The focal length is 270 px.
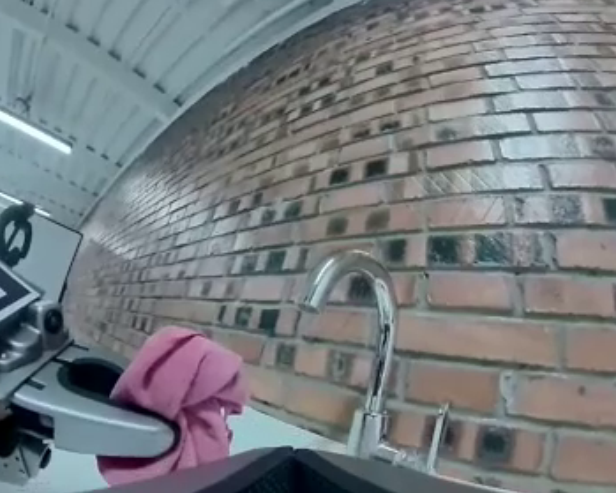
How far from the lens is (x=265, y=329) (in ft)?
1.565

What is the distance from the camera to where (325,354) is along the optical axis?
386 millimetres

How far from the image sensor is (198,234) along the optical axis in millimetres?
800

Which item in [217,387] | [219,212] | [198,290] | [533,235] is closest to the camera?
[217,387]

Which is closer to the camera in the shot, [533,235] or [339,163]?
[533,235]

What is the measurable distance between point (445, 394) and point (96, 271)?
211.9 centimetres

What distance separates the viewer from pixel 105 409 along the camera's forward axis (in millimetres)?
111

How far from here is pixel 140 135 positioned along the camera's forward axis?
9.173ft

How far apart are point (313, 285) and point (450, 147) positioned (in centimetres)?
40.0

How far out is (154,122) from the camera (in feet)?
8.638

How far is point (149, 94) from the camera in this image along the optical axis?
2164 mm

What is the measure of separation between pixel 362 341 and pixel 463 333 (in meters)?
0.139

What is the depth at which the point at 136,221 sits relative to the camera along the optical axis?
133.6 centimetres

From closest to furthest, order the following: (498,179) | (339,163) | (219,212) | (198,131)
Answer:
(498,179) → (339,163) → (219,212) → (198,131)

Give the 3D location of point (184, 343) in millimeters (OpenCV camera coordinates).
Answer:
(-79, 59, 150)

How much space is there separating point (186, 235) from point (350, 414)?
75.9 cm

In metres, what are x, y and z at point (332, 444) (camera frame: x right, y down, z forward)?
(0.038, 0.270, 0.302)

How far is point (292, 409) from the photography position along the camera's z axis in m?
0.368

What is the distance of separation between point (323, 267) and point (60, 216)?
630.0cm

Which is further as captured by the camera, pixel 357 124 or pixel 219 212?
pixel 219 212

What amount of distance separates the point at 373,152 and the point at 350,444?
51.0 cm

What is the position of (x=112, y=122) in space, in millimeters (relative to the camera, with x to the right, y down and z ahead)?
(-2157, -1523, 2619)

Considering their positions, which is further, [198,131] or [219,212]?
[198,131]
